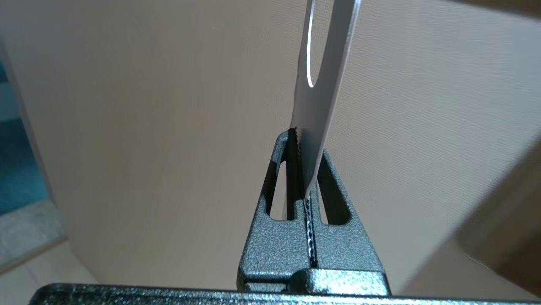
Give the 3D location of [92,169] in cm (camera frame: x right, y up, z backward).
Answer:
(-35.9, -3.0, -54.3)

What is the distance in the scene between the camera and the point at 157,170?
1.311 feet

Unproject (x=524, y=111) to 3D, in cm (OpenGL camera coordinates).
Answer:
(14.3, 2.5, -15.3)

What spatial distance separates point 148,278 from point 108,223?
0.499 feet

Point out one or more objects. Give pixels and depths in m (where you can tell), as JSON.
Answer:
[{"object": "sign", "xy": [316, 110]}, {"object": "cream door", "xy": [148, 127], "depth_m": 0.372}]

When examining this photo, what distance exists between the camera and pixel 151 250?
0.52 metres

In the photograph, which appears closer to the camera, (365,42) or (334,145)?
(365,42)

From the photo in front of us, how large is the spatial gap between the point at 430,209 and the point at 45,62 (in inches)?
24.93

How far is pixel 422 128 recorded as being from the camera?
0.18 m

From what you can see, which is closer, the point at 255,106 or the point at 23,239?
the point at 255,106

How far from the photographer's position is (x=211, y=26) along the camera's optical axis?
0.821ft

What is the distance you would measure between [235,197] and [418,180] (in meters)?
0.20

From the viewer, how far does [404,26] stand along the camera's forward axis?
16.9 centimetres

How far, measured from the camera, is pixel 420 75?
174 millimetres

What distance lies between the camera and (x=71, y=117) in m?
0.51

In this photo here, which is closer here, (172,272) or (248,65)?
(248,65)

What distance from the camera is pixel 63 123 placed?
54.1cm

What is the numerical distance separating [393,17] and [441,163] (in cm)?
10.2
